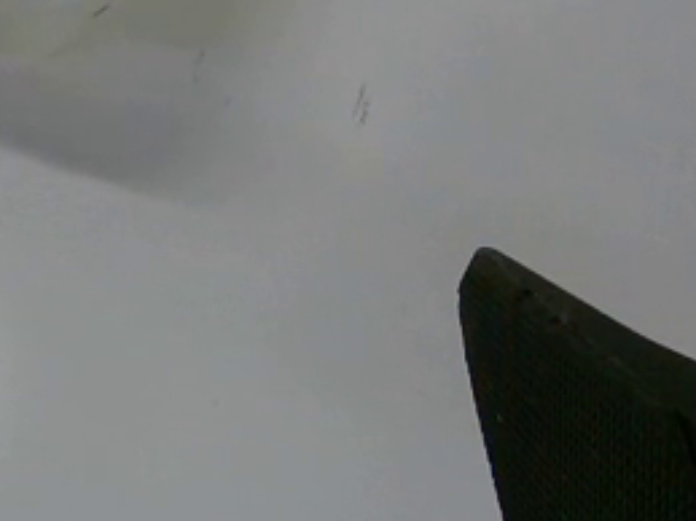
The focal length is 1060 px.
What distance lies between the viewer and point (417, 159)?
446 mm

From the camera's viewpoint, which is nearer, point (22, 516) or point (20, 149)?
point (22, 516)

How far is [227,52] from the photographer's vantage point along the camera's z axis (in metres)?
0.438

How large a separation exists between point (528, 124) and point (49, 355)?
0.222 metres

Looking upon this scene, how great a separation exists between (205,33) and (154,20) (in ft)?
0.074

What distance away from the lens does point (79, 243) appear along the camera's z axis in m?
0.404

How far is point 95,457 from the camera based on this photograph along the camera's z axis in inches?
15.21

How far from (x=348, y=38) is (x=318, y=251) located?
0.096 m

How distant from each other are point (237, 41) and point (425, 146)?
91mm

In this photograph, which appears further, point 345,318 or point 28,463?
point 345,318

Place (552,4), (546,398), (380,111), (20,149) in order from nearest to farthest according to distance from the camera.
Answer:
(546,398)
(20,149)
(380,111)
(552,4)

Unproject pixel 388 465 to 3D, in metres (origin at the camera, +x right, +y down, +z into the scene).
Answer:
(0.013, 0.076, 0.411)

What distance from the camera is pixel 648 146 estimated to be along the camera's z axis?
473mm

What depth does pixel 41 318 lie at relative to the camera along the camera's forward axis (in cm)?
39.3

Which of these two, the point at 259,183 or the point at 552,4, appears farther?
the point at 552,4

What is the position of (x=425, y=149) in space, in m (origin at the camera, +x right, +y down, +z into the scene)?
(0.032, -0.047, 0.448)

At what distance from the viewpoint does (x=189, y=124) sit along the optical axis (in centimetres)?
42.6

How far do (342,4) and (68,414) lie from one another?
0.209 m

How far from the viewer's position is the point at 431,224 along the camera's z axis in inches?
17.31

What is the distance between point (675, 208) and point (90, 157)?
0.809 ft

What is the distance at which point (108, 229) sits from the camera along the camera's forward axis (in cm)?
40.7

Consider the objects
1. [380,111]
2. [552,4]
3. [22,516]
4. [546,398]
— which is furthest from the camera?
[552,4]

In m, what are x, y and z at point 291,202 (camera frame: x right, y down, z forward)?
(-0.023, -0.024, 0.428)
